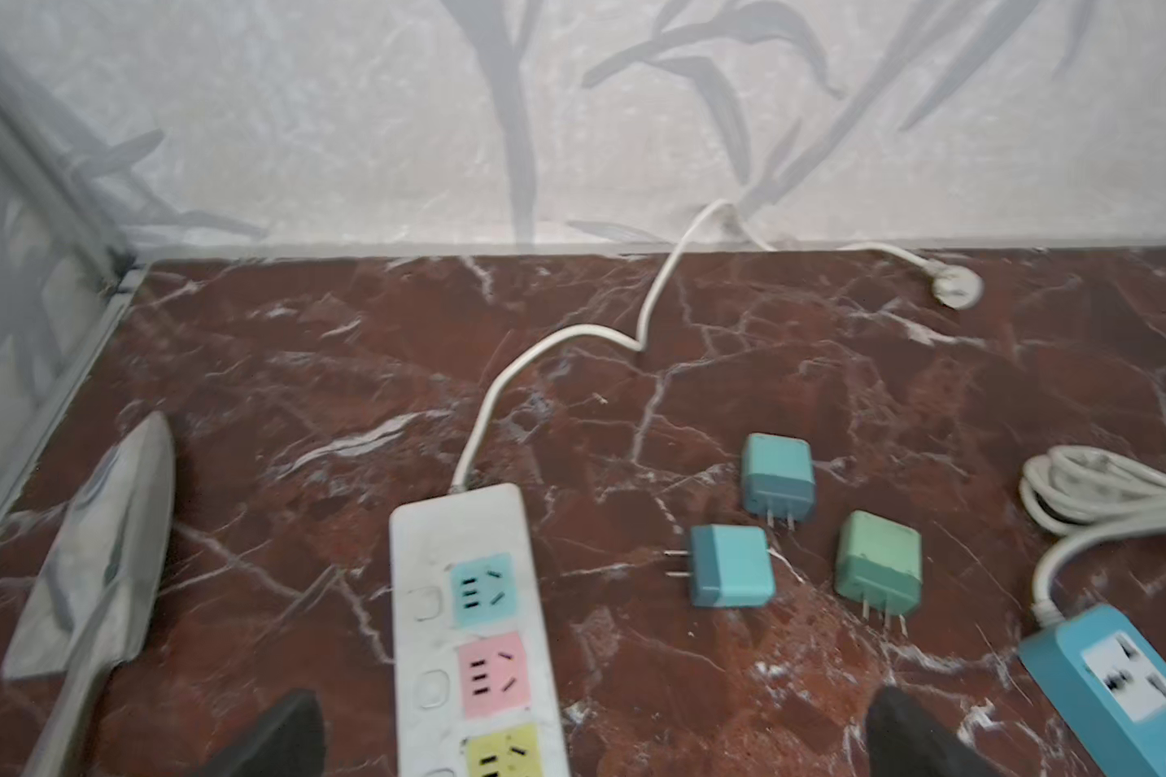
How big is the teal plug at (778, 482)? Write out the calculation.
Actual size ≈ 5.0 cm
Edge pixels: (778, 436), (778, 517)
Size in pixels = 517 - 436 = 81 px
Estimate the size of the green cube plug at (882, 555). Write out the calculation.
Actual size ≈ 5.1 cm
Edge pixels: (872, 607), (890, 521)
Size in pixels = sqrt((890 - 872)^2 + (607 - 521)^2) = 88 px
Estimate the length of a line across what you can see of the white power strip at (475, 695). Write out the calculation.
Actual size ≈ 8.0 cm
Edge pixels: (396, 698), (555, 692)
Size in pixels = sqrt((555 - 396)^2 + (698 - 692)^2) = 159 px
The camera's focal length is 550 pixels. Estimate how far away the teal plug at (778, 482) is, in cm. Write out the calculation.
Depth = focal length * actual size / size in pixels = 550 * 5.0 / 81 = 34.0 cm
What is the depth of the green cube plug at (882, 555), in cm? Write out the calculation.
Depth = focal length * actual size / size in pixels = 550 * 5.1 / 88 = 31.9 cm
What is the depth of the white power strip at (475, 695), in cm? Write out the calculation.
Depth = focal length * actual size / size in pixels = 550 * 8.0 / 159 = 27.7 cm
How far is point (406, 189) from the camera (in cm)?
50.2
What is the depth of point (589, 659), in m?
0.319
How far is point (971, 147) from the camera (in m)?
0.496
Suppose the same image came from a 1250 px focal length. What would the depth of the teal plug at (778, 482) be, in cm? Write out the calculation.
Depth = focal length * actual size / size in pixels = 1250 * 5.0 / 81 = 77.2 cm
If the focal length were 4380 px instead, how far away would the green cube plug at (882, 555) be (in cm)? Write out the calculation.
Depth = focal length * actual size / size in pixels = 4380 * 5.1 / 88 = 253.8 cm
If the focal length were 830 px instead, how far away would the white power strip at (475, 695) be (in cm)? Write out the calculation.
Depth = focal length * actual size / size in pixels = 830 * 8.0 / 159 = 41.8 cm
